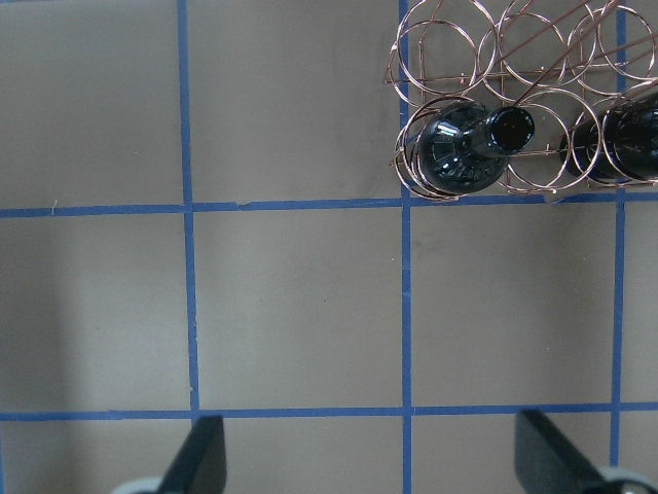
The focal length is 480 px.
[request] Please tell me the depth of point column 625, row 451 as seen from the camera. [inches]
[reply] ~21.4 in
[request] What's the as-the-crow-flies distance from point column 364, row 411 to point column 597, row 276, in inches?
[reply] ~12.0 in
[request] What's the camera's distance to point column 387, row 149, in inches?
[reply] ~20.7 in
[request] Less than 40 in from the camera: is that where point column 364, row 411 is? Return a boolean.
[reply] True
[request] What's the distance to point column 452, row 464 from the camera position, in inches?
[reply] ~21.7 in
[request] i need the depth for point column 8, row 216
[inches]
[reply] ~21.2 in
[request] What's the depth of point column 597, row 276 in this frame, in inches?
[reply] ~20.9 in
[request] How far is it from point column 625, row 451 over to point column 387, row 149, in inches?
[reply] ~17.4 in
